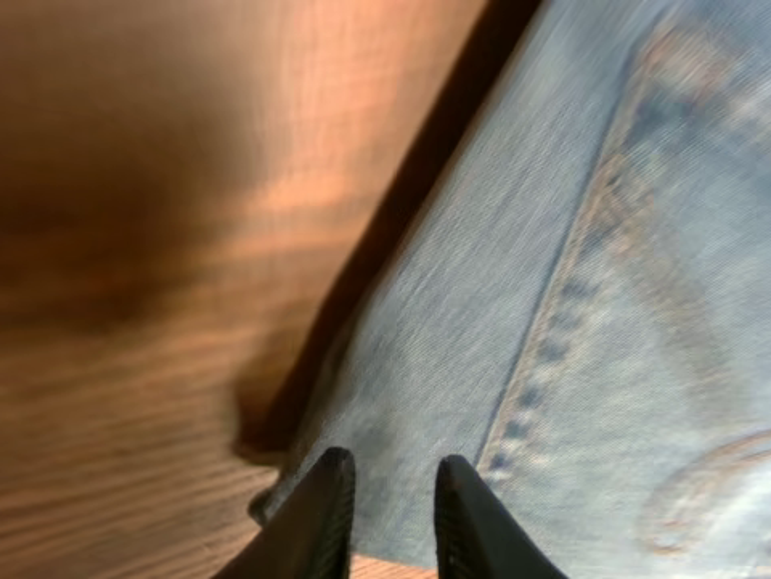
Tell me the end-effector-frame translation to the denim located at (654, 243). I need it in inches. A rough figure will do. Leave out the unit. Use signs: + is right and up and forward.
Answer:
[+3, +1, +3]
